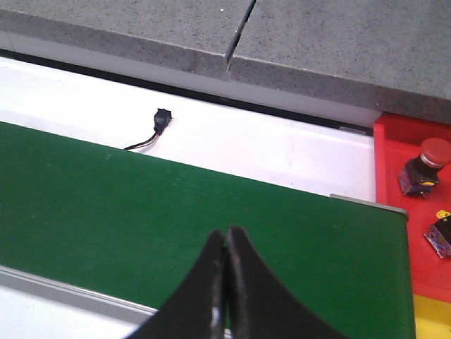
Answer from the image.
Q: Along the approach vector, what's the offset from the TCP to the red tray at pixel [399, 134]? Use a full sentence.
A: In the pointing direction, the distance still to close between the jaws and the red tray is 374 millimetres.
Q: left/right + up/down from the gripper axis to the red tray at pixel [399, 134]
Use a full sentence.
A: In the gripper's own frame, pointing the fingers straight at the red tray at pixel [399, 134] calls for a shift of 240 millimetres right and 65 millimetres down.
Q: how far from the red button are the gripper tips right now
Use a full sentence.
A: The separation between the fingertips and the red button measures 365 millimetres.
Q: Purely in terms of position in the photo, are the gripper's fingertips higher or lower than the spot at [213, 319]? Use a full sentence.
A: The gripper's fingertips are higher in the photo.
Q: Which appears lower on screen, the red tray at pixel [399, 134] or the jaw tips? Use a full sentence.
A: In the 2D image, the jaw tips appear lower than the red tray at pixel [399, 134].
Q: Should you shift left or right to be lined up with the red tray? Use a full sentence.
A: Relative to my fingers, the red tray is on my right.
